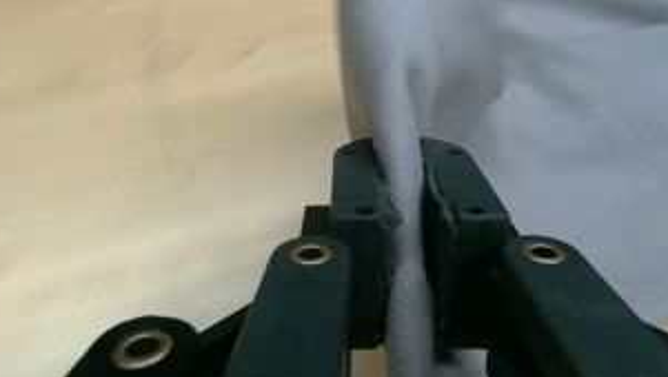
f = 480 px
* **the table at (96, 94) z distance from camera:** 231 millimeters
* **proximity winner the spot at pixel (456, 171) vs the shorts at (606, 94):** the spot at pixel (456, 171)
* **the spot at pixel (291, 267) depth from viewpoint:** 74 millimeters
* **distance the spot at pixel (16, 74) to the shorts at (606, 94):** 314 millimeters
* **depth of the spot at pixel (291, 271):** 73 millimeters
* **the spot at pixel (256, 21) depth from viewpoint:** 282 millimeters
